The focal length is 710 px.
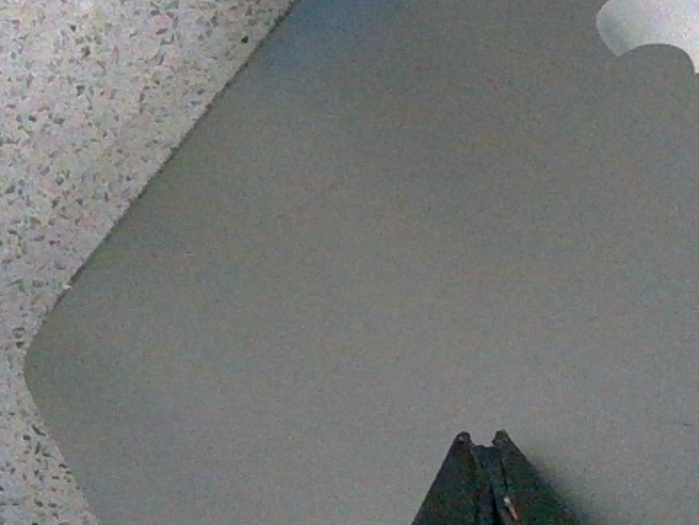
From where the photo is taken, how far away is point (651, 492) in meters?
0.087

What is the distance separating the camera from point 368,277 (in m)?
0.119

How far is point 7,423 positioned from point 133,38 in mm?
113

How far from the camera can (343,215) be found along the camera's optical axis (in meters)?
0.128

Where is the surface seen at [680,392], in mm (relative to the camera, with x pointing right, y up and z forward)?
(43, -17, 89)

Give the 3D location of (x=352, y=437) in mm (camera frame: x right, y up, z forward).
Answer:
(1, -28, 112)

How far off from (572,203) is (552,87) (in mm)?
19

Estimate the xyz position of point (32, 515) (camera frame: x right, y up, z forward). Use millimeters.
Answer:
(-84, -67, 189)

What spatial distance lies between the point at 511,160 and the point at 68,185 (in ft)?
0.469

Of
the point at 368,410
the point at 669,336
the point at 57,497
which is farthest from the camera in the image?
the point at 57,497

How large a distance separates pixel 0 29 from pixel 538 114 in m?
0.179

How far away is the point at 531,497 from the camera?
0.256 feet

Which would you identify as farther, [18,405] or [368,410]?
[18,405]

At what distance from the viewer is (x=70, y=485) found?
189 millimetres

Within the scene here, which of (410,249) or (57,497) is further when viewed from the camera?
(57,497)

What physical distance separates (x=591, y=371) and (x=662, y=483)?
0.017 metres

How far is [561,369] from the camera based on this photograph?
0.098 m

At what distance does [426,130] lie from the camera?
0.121 meters

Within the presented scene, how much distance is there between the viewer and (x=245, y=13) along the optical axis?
0.683 ft

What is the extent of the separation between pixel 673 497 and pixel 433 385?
3.7 centimetres

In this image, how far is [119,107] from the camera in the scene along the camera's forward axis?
0.209 metres

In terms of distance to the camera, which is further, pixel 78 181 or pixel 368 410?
pixel 78 181

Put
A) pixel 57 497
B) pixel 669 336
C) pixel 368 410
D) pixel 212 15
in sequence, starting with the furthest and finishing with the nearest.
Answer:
pixel 212 15 > pixel 57 497 > pixel 368 410 > pixel 669 336
